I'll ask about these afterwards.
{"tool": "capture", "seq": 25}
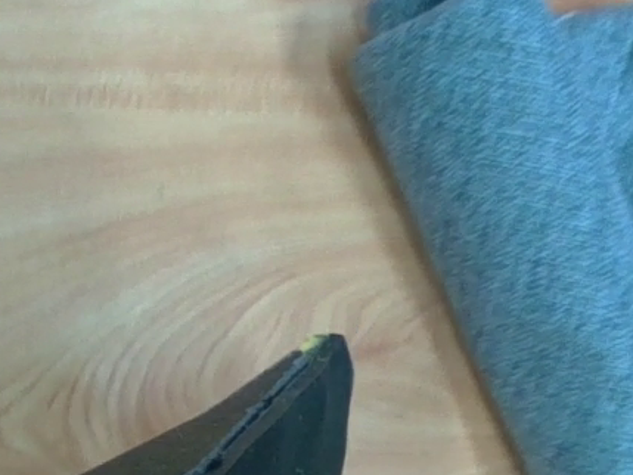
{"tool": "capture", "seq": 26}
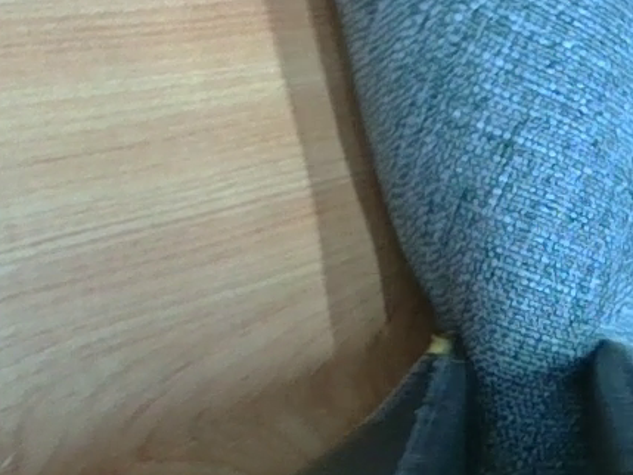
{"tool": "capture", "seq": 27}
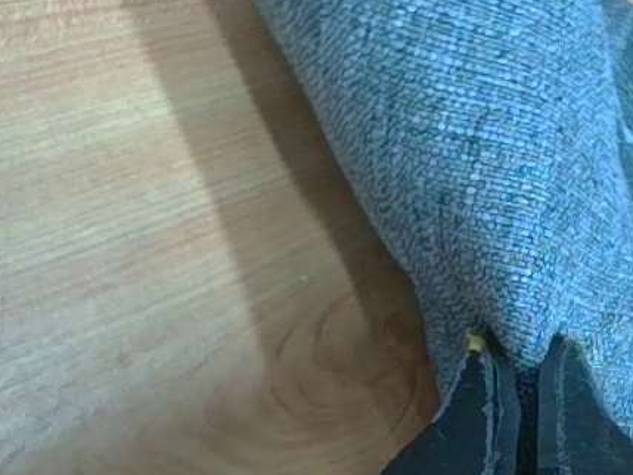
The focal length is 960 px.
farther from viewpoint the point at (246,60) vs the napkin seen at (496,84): the point at (246,60)
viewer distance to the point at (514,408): 11.4cm
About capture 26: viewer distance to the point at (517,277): 13.2cm
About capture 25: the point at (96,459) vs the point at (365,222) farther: the point at (365,222)
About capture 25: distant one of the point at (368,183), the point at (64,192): the point at (368,183)
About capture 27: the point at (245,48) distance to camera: 16.2cm
